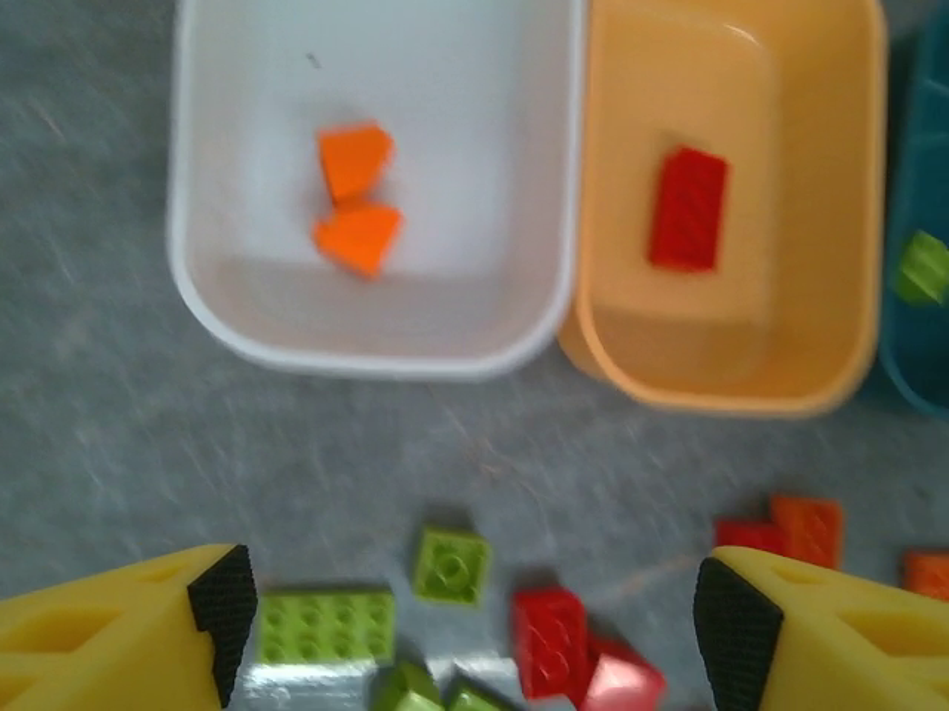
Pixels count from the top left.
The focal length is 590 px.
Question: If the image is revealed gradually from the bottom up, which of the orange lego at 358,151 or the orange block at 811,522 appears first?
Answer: The orange block.

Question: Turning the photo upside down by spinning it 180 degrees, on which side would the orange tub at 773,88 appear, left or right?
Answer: Left.

